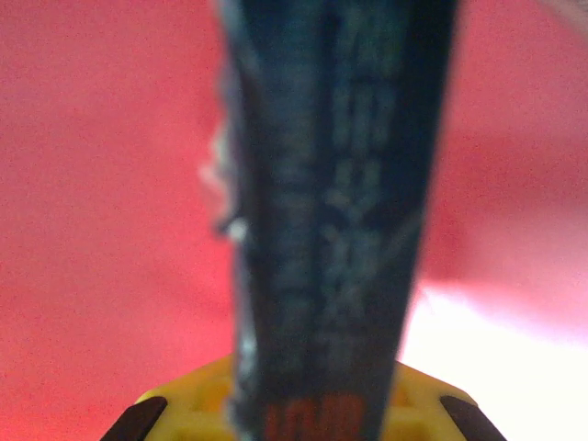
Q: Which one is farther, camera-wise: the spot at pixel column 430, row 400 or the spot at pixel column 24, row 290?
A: spot at pixel column 24, row 290
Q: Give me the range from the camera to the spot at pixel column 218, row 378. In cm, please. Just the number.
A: 7.0
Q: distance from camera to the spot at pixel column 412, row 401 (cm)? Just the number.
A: 6.0
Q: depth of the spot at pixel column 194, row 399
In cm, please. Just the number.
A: 6.2
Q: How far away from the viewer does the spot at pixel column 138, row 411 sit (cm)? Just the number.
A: 5.9
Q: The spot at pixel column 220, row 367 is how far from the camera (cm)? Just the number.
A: 7.3
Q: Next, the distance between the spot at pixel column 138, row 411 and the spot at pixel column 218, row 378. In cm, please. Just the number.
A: 1.5
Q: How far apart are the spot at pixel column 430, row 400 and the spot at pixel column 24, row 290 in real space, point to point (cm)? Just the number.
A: 17.8
